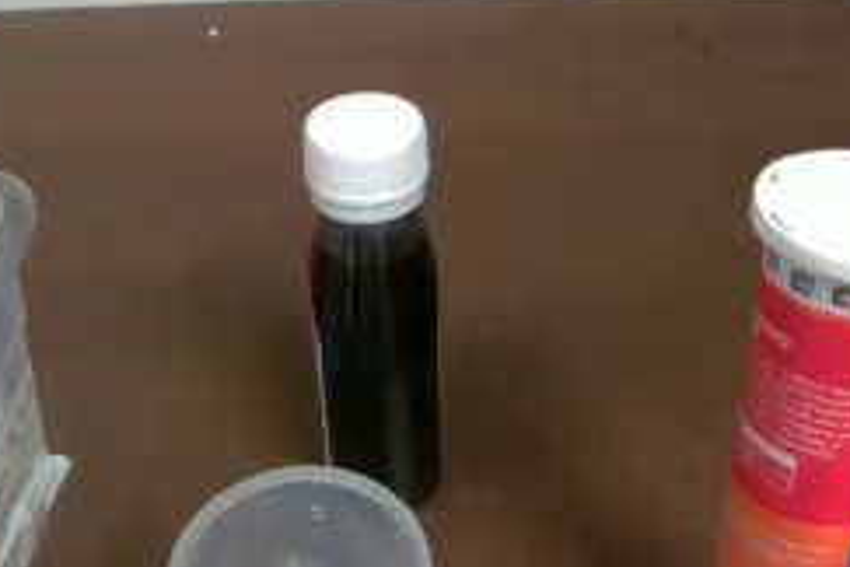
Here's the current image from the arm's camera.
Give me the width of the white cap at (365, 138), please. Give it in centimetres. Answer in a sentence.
The width of the white cap at (365, 138) is 2.9 centimetres.
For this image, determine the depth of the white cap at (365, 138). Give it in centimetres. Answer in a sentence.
In this image, the depth of the white cap at (365, 138) is roughly 27.0 centimetres.
